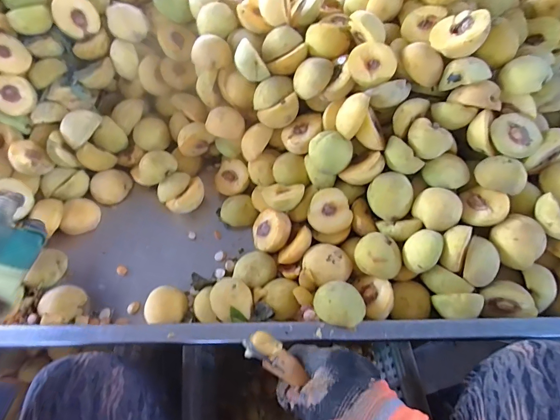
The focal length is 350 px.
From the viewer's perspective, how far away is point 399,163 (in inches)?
18.81

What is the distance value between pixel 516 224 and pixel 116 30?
2.058ft

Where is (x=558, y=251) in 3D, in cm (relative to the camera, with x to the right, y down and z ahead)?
(35.7, 5.3, 45.3)

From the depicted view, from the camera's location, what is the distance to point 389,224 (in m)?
0.47

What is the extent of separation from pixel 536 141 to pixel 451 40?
6.65 inches

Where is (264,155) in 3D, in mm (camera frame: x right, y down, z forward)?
(-24, -85, 546)

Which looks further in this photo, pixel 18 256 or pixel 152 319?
pixel 152 319

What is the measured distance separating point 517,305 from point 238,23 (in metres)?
0.55

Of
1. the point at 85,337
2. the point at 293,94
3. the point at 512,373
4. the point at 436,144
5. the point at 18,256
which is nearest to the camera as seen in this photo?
the point at 512,373

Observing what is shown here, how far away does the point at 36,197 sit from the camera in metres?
0.54

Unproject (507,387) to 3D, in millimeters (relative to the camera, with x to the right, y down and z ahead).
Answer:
(214, 167, 331)

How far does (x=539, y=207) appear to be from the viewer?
17.25 inches

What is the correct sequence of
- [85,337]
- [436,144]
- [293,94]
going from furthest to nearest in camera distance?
[293,94] > [436,144] > [85,337]

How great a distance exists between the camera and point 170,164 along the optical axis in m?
0.54

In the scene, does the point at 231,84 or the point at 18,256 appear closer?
the point at 18,256

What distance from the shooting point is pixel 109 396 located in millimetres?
338

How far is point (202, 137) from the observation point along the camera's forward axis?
557mm

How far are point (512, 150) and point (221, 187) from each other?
16.05 inches

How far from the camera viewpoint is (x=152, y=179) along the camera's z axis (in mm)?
530

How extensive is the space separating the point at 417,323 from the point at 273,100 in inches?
13.91

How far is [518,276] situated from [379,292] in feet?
0.57

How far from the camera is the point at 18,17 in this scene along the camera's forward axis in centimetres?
51.4
